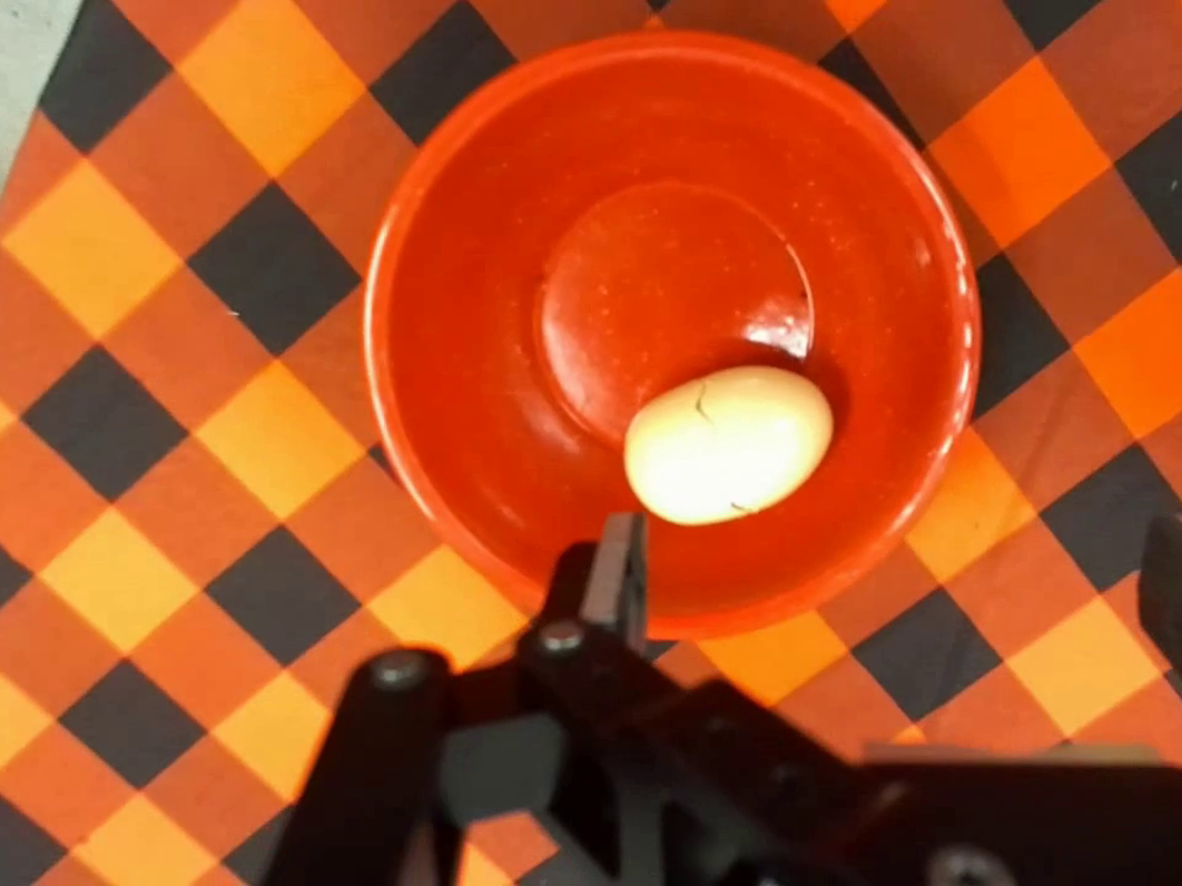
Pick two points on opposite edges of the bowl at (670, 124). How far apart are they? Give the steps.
Actual span ≈ 16.1 cm
Edge pixels: (372, 255), (969, 408)
Span in the image = sqrt((969 - 372)^2 + (408 - 255)^2) = 616 px
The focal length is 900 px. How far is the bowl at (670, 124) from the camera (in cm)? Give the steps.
Distance = focal length * actual span / span in the image = 900 * 16.1 / 616 = 23.5 cm
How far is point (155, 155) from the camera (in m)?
0.28
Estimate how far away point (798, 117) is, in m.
0.23
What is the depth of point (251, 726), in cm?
33.9
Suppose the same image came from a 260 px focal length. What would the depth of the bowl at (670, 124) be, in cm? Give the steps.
Distance = focal length * actual span / span in the image = 260 * 16.1 / 616 = 6.8 cm
